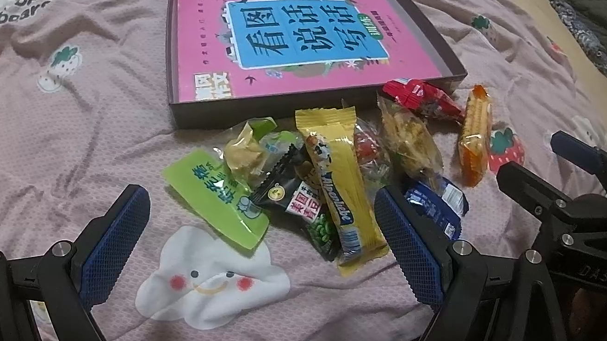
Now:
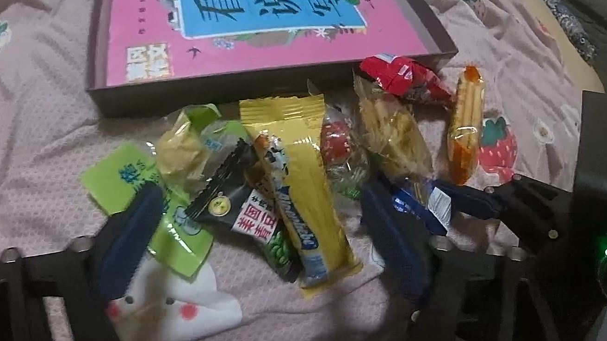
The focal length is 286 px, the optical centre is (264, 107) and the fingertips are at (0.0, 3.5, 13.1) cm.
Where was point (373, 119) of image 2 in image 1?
[392, 126]
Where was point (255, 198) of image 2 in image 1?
[304, 188]
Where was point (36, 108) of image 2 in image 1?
[118, 119]
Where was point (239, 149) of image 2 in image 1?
[291, 152]
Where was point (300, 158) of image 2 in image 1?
[340, 150]
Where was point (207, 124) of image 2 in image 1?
[263, 135]
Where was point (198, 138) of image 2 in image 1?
[258, 144]
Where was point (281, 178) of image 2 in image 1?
[325, 166]
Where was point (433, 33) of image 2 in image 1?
[446, 60]
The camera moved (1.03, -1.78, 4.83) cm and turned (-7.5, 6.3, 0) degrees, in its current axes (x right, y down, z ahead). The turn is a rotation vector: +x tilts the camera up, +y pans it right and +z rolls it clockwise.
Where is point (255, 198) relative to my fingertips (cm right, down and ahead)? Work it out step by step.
Same point in image 1: (304, 188)
Lens distortion: small
Without the rotation = (304, 188) rotated by (7.5, -6.3, 0) degrees = (272, 148)
Parallax in y = 148 − 198 = -50 px
Pixels from centre = 148 − 107 = 41 px
Depth = (focal length × move down − pixels from centre × move ahead) / parallax = (286 × (-1.78) − 41 × 4.83) / (-50) = (-509.08 − 198.03) / (-50) = -707.11 / (-50) = 14.1 cm
Right of the camera ≈ -0.5 cm
Down from the camera ≈ 4.7 cm
From the fingertips = (right, down, depth) − fingertips = (-0.5, 4.7, 14.1) − (0.0, 3.5, 13.1) = (-0.5, 1.2, 1.0) cm
Between the fingers? maybe
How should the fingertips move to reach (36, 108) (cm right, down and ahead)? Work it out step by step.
Same point in image 1: (118, 119)
Lens distortion: too large to triangulate
Depth ≈ 14.6 cm
Right of the camera ≈ -15.2 cm
Down from the camera ≈ 0.1 cm
From the fingertips = (right, down, depth) − fingertips = (-15.2, 0.1, 14.6) − (0.0, 3.5, 13.1) = (-15.2, -3.4, 1.5) cm
Between the fingers? no
